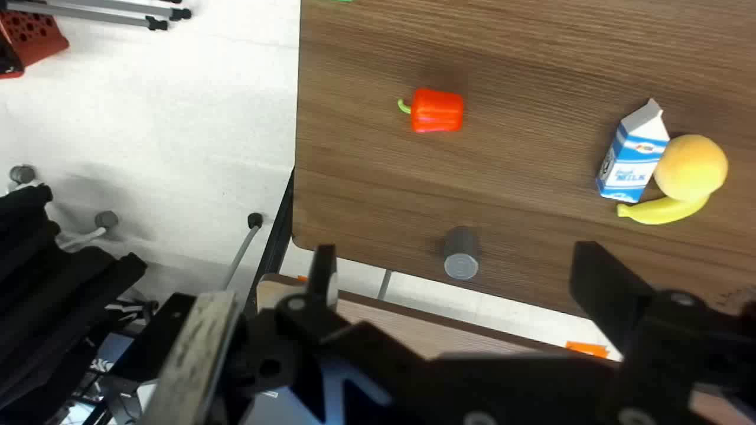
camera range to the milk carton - 0.436 metres.
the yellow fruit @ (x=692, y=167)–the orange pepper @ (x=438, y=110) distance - 0.254 metres.
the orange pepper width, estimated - 0.047 metres.
